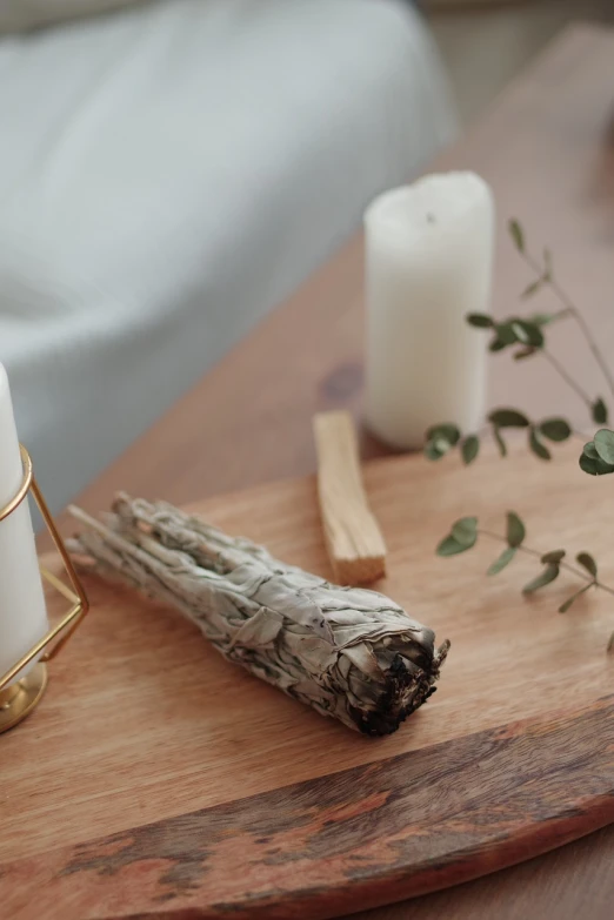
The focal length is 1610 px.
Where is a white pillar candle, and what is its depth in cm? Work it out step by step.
Pixel: (426, 304)
Opposite edges: (414, 445), (438, 175)
Apparent size = √((438 − 414)² + (445 − 175)²) = 271 px
Real size ≈ 10.9 cm
Depth = focal length × real size / apparent size = 1610 × 10.9 / 271 = 64.8 cm
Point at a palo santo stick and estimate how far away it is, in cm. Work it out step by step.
Pixel: (346, 503)
Opposite edges: (328, 413), (361, 583)
Apparent size = √((361 − 328)² + (583 − 413)²) = 173 px
Real size ≈ 6.7 cm
Depth = focal length × real size / apparent size = 1610 × 6.7 / 173 = 62.4 cm
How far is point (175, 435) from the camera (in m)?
0.690
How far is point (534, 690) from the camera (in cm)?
54.9
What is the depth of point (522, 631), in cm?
57.1
